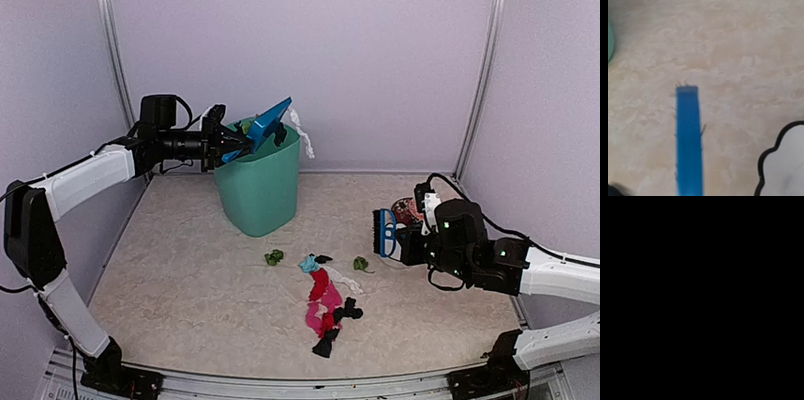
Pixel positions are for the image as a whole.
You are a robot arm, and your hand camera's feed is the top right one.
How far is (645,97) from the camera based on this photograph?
0.39 meters

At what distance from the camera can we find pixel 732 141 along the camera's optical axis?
1.101 ft

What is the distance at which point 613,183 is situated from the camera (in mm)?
331

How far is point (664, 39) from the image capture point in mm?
449

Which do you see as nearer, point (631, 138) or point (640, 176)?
point (640, 176)

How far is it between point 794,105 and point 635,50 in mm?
215

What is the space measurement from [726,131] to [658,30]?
0.19 m

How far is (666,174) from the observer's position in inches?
12.83

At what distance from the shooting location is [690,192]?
0.10 meters

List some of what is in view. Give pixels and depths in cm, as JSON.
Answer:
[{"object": "brush", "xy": [689, 178], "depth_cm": 10.1}]

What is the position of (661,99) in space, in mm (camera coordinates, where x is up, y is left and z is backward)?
(-1, 49, -386)

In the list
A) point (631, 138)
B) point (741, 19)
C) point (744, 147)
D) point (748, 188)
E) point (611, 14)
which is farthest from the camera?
point (611, 14)

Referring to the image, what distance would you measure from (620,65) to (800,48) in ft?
0.72

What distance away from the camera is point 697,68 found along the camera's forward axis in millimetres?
405

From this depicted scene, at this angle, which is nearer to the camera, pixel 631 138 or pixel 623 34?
pixel 631 138

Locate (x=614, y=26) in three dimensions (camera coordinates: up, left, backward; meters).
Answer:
(0.102, 0.129, -0.489)

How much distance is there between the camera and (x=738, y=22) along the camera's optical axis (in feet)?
1.45

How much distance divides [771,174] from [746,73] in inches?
5.73
